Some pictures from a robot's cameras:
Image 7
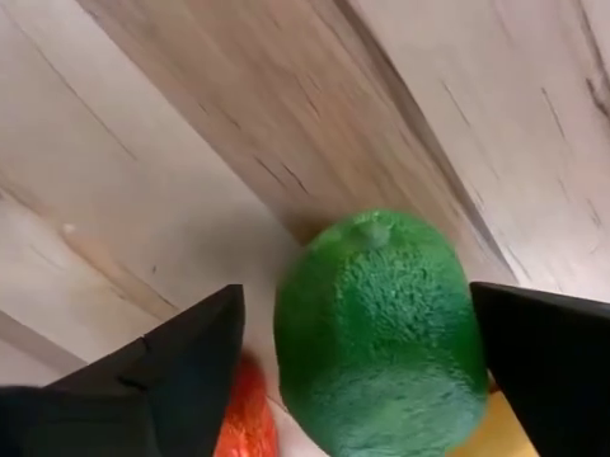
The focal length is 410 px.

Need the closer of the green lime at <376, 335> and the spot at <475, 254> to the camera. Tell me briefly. The green lime at <376, 335>.
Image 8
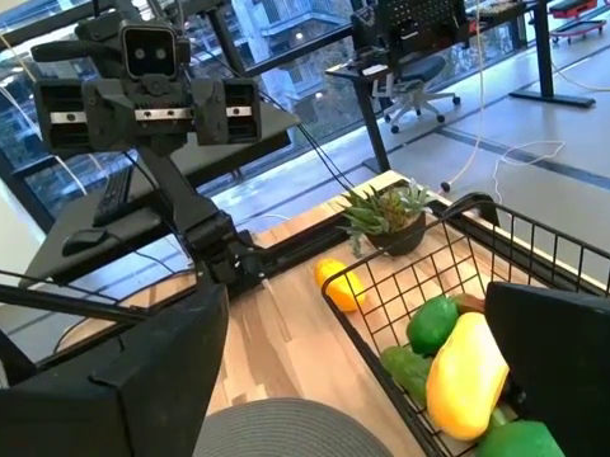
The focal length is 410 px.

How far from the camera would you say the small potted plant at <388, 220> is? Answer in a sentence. I'd say 598 millimetres.
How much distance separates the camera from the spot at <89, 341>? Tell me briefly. Close to 734 millimetres.
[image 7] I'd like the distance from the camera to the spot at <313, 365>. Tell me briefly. Approximately 86 millimetres.
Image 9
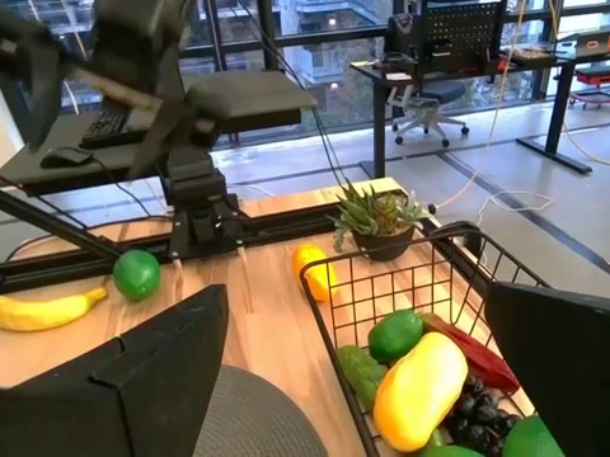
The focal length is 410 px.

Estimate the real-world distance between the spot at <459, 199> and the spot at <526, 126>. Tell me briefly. Roughly 1656 millimetres in a straight line.
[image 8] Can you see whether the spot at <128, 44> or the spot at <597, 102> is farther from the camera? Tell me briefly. the spot at <597, 102>
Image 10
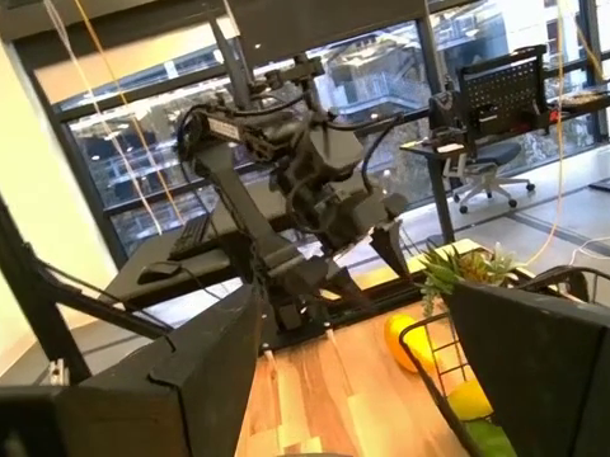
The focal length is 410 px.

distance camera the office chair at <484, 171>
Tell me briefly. Maybe 3411 millimetres.
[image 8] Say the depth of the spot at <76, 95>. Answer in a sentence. The spot at <76, 95> sits about 348 millimetres away.
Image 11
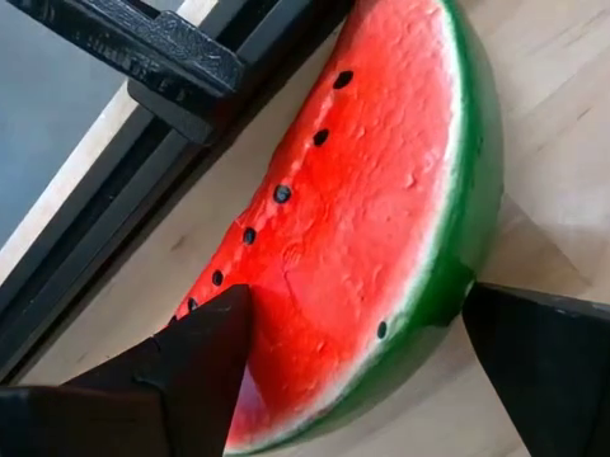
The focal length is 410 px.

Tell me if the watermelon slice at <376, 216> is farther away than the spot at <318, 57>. No.
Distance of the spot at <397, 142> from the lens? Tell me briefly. Somewhere near 86 millimetres.
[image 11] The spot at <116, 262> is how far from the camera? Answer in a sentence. The spot at <116, 262> sits about 150 millimetres away.
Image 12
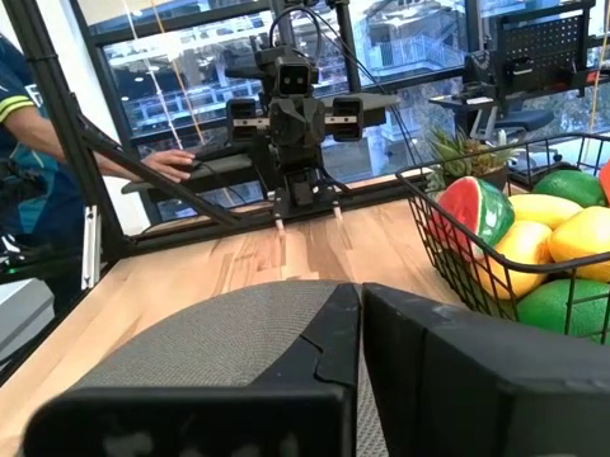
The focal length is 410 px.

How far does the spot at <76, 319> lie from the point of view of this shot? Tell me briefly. 566 millimetres from the camera.
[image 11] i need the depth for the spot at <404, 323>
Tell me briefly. 80 millimetres, roughly.
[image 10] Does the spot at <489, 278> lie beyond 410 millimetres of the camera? Yes.
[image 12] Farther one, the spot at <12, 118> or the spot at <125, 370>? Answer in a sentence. The spot at <12, 118> is the more distant one.
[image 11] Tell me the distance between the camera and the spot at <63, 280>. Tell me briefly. About 150 millimetres.
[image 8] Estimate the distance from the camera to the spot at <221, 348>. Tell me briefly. Roughly 100 millimetres.
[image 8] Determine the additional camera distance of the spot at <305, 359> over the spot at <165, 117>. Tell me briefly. Roughly 152 millimetres.
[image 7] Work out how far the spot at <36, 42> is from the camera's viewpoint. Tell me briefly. Roughly 83 millimetres from the viewpoint.
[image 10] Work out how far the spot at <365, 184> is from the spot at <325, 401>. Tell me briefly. Somewhere around 286 millimetres.
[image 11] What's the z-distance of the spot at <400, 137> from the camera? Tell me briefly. 86 millimetres, roughly.
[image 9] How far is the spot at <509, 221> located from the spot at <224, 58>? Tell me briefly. Close to 2496 millimetres.
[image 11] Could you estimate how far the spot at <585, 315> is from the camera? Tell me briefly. 70 millimetres or so.
